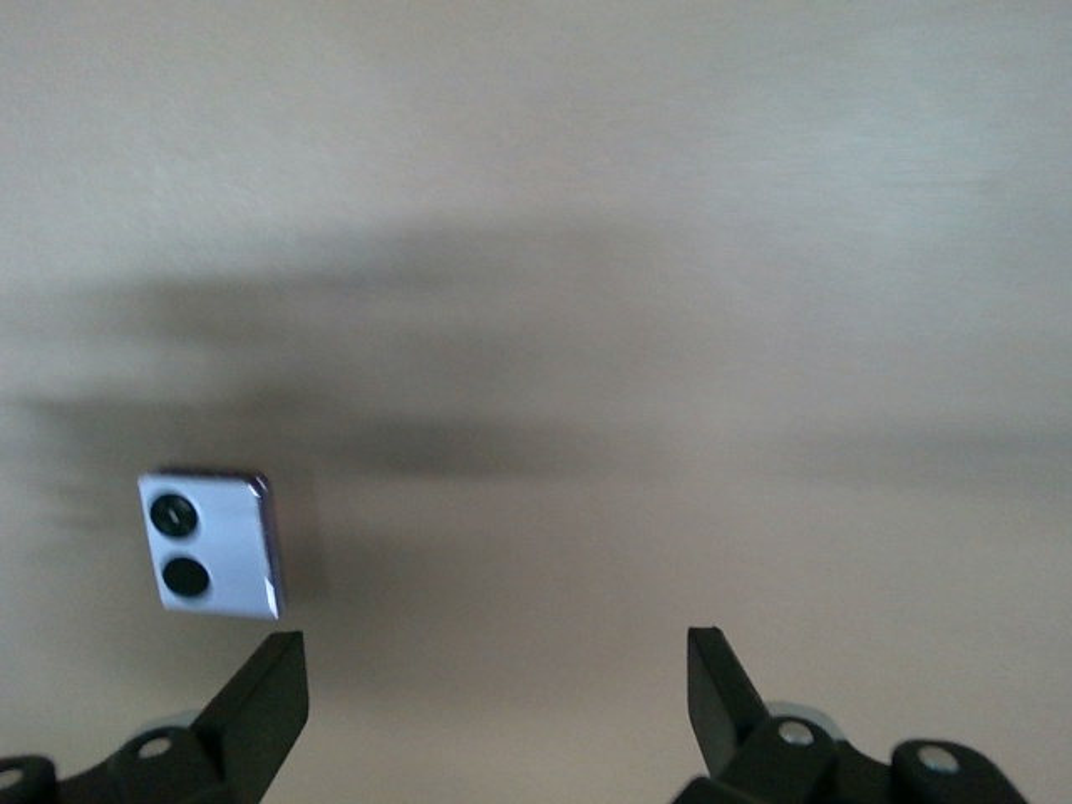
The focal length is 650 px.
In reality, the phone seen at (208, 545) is 77 mm wide.
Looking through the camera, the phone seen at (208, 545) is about 370 mm away.
